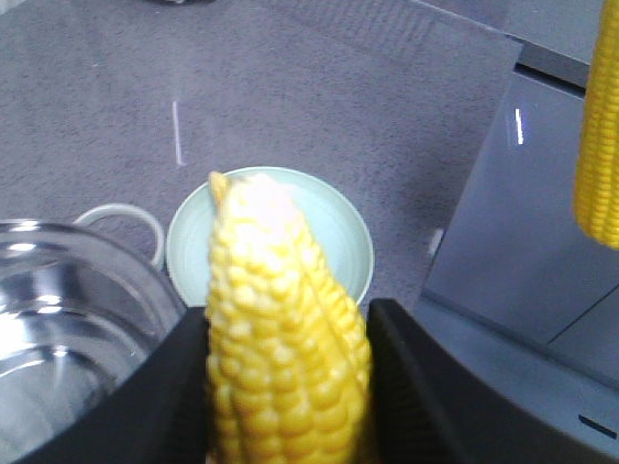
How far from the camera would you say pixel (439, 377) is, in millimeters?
87 mm
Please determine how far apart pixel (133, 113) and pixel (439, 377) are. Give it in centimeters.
58.2 cm
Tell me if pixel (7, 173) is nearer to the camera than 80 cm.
yes
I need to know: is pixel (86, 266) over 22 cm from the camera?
yes
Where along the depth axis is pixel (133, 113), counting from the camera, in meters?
0.603 m
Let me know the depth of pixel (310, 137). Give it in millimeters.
624 mm
